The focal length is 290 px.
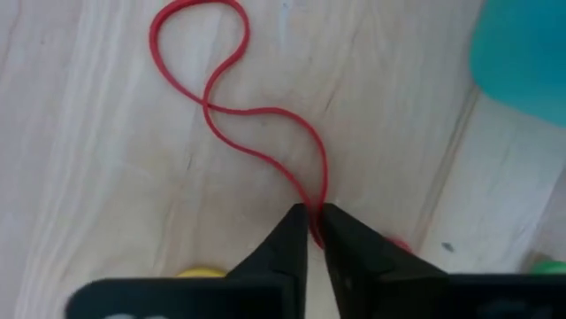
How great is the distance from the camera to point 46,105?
0.089 m

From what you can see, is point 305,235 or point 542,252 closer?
point 305,235

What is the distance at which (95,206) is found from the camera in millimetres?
95

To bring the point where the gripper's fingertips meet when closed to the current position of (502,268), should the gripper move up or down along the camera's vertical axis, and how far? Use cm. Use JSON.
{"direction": "down", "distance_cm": 1.9}

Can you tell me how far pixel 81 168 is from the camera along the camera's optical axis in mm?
93

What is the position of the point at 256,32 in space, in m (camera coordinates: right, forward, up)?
(-0.009, 0.087, 0.039)

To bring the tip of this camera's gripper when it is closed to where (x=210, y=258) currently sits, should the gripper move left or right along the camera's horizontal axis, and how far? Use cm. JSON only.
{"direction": "left", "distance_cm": 3.6}

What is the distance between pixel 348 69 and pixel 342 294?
67 mm

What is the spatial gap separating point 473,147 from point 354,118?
42mm

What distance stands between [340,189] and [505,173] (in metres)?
0.055

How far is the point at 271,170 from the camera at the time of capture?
9.5 centimetres

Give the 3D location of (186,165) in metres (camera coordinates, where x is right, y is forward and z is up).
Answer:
(-0.032, 0.094, -0.001)

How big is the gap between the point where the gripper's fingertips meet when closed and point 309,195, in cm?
1.6

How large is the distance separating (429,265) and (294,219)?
0.040m

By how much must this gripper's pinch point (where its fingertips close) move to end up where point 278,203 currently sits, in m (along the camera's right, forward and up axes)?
(-0.013, -0.013, 0.005)

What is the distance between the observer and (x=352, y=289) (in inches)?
2.81

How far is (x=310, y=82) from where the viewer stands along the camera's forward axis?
0.090 m

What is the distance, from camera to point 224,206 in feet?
0.316

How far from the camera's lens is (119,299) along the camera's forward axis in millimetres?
35

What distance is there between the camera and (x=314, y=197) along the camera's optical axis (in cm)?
9.7

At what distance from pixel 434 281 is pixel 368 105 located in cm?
6.4

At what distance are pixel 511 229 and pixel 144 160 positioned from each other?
0.414 feet

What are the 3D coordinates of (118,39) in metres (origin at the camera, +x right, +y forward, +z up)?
(-0.050, 0.086, 0.037)
